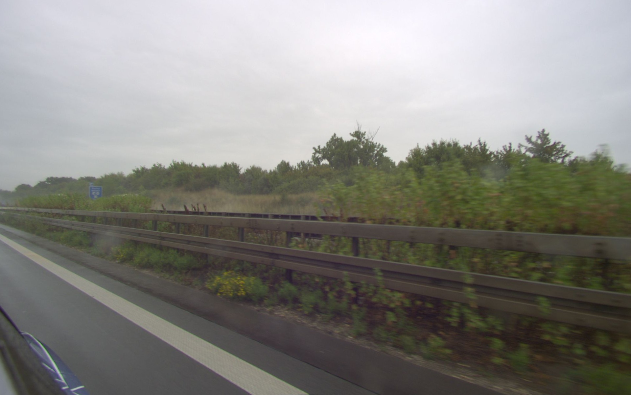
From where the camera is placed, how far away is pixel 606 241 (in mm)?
2722

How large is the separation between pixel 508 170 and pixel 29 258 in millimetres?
35491

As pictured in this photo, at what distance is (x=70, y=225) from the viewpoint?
13126mm

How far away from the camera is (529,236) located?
3147 millimetres

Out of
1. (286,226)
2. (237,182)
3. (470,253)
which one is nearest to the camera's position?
(470,253)

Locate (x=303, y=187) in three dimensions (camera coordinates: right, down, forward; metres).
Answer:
(-1.17, -1.33, 53.28)

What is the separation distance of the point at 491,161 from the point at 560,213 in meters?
35.6

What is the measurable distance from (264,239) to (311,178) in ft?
152

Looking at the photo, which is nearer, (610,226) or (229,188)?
(610,226)

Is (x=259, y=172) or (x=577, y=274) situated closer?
(x=577, y=274)

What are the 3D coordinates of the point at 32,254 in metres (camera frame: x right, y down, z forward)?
(-8.22, 1.68, 9.69)

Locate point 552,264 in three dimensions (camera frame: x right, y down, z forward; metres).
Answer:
(2.32, 0.64, 3.13)

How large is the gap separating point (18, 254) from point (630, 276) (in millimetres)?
13459

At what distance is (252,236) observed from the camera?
30.1ft

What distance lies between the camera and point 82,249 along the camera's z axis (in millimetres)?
10740

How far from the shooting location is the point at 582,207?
116 inches

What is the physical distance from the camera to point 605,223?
9.48 feet

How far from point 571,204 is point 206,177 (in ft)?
235

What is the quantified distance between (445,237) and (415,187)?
34.2 m

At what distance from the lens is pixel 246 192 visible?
6551 centimetres

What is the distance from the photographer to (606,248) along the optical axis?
8.92ft

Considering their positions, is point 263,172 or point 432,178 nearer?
point 432,178

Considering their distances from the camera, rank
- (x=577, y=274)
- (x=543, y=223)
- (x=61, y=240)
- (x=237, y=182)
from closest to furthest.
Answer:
(x=577, y=274) → (x=543, y=223) → (x=61, y=240) → (x=237, y=182)
